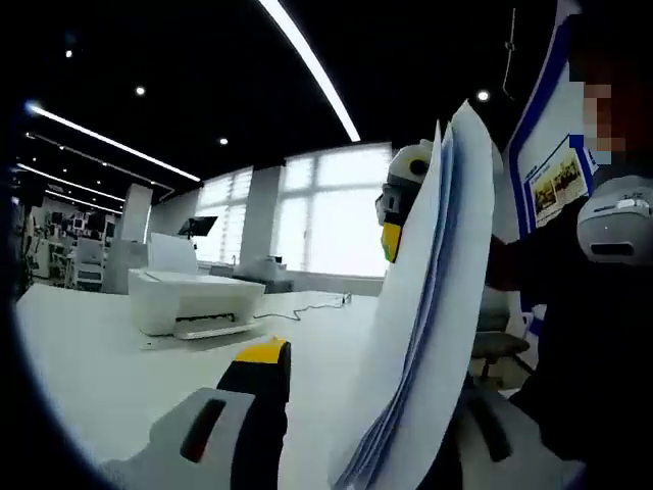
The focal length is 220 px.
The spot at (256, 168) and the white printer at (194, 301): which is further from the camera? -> the spot at (256, 168)
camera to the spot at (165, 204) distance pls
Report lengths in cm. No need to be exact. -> 457 cm
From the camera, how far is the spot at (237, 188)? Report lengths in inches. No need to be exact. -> 141 in
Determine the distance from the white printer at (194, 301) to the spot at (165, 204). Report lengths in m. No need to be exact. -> 6.34 m
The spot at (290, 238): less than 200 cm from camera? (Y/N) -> N
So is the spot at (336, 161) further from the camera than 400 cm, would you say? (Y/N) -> N
